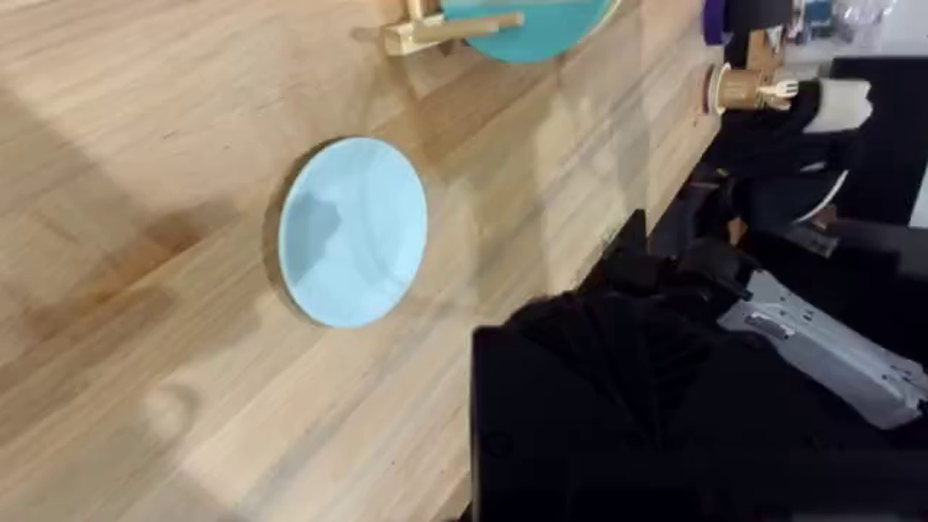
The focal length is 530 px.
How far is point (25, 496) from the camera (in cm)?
21.3
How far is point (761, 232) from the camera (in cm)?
208.8
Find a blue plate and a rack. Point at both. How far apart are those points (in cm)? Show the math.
Blue plate: pixel (353, 229), depth ≈ 31.7 cm
Rack: pixel (434, 23), depth ≈ 31.1 cm
Offset in the image plane ≈ 13.0 cm
Depth offset = 31.7 - 31.1 = 0.6 cm
Total distance = sqrt(offset in the image plane^2 + depth offset^2) = sqrt(13.0^2 + 0.6^2) = 13.0 cm
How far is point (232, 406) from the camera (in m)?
0.28
